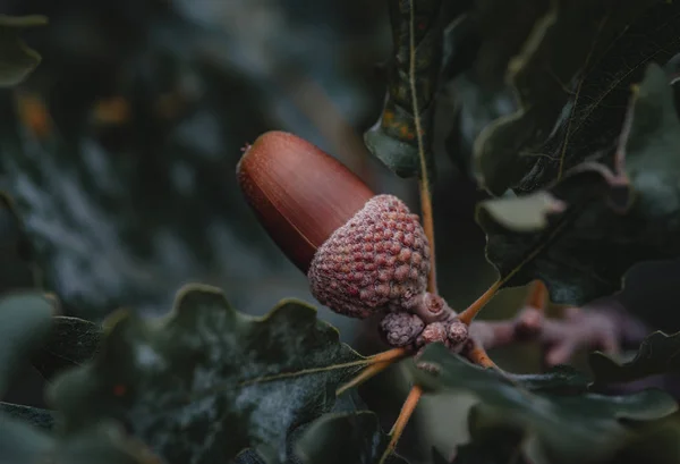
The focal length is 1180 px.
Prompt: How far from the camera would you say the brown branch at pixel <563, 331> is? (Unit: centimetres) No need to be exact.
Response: ~18 centimetres.

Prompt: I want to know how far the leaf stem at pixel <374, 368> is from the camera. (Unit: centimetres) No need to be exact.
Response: ~14 centimetres.

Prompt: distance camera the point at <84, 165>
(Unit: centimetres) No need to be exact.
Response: ~22 centimetres.

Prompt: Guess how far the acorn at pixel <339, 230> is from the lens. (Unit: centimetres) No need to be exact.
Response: ~14 centimetres.

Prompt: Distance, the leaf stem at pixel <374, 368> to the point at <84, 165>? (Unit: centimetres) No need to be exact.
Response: ~10 centimetres.

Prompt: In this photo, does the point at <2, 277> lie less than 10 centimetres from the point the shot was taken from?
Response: No.

